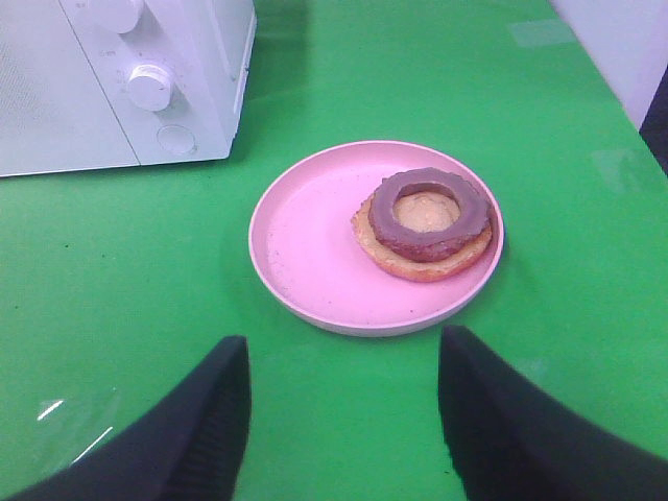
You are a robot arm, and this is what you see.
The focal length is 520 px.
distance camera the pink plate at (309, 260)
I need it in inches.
Approx. 17.8 in

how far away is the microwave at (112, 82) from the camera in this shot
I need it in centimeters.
Approx. 45.3 cm

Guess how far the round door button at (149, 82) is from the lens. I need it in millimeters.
Approx. 437 mm

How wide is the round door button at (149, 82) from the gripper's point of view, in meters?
Approx. 0.035 m

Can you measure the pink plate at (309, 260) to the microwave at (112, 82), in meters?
Approx. 0.228 m

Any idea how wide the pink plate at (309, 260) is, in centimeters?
Approx. 21.1 cm

